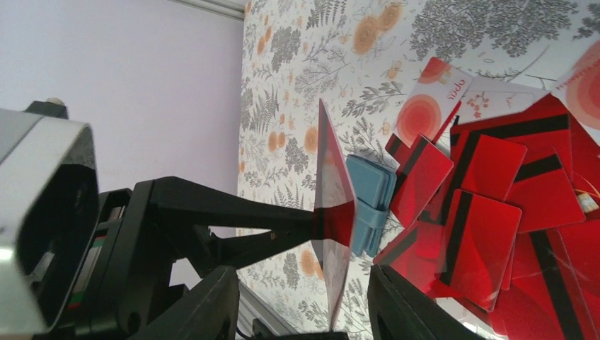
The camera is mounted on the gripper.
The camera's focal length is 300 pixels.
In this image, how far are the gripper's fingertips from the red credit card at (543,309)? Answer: Close to 21.2 centimetres.
